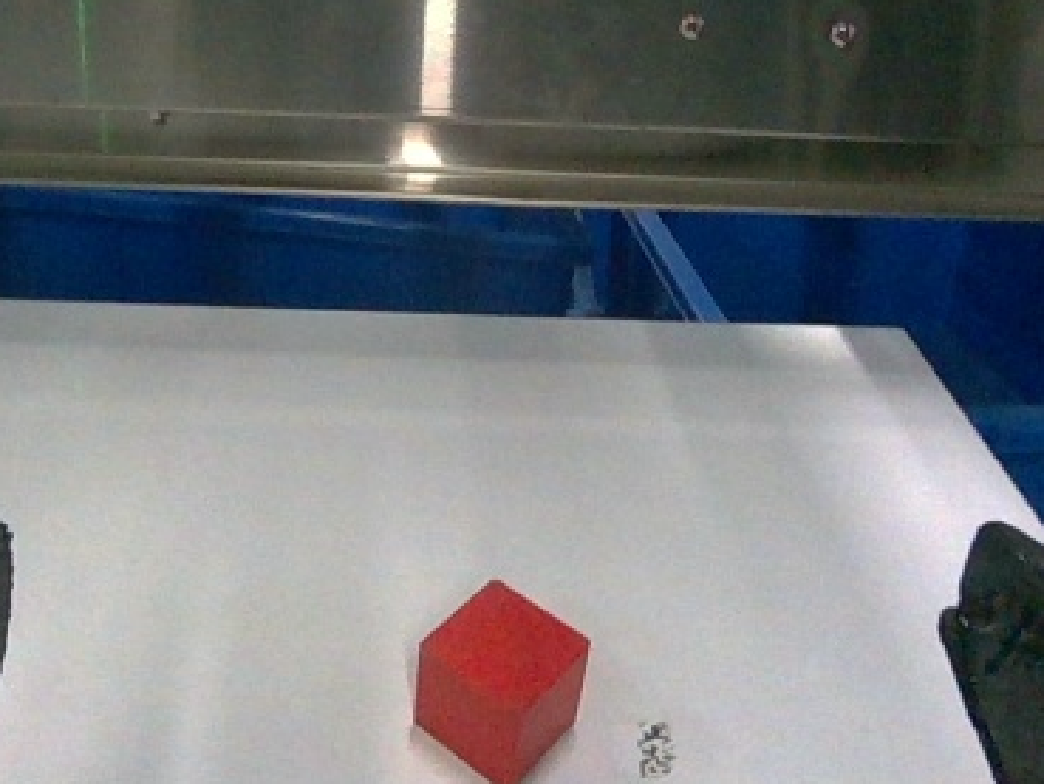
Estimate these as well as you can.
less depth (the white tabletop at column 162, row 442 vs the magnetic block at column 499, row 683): The magnetic block
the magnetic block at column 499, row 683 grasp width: 4.9 cm
